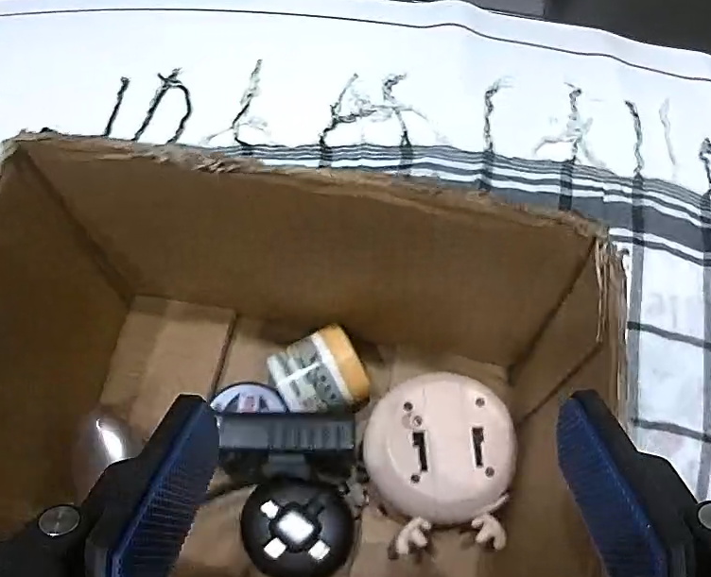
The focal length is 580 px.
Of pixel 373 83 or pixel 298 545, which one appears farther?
pixel 373 83

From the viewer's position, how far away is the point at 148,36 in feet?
1.469

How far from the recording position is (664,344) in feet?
1.014

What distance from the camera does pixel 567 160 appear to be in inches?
14.57

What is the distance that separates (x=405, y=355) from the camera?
30.0 centimetres

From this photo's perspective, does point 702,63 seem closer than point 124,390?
No

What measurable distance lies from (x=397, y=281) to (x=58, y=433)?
7.39 inches

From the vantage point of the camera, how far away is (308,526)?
248mm

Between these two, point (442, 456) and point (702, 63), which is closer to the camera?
point (442, 456)

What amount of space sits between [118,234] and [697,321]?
32.9 centimetres

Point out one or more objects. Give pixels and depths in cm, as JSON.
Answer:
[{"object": "small jar", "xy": [321, 368], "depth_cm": 26.7}, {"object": "pale round-headed figurine", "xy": [442, 453], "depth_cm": 24.5}, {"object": "open cardboard box", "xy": [282, 260], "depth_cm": 24.5}, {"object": "desk", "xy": [471, 33], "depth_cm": 42.7}]

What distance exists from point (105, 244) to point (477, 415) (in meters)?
0.197

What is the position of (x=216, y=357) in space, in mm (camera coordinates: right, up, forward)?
(-74, -37, 305)

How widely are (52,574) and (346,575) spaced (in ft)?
0.719

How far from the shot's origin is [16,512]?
0.207 metres

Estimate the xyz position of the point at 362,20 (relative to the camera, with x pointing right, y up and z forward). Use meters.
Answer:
(0.004, 0.218, 0.440)

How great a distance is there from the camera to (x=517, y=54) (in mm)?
417

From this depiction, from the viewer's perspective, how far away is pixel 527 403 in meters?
0.261
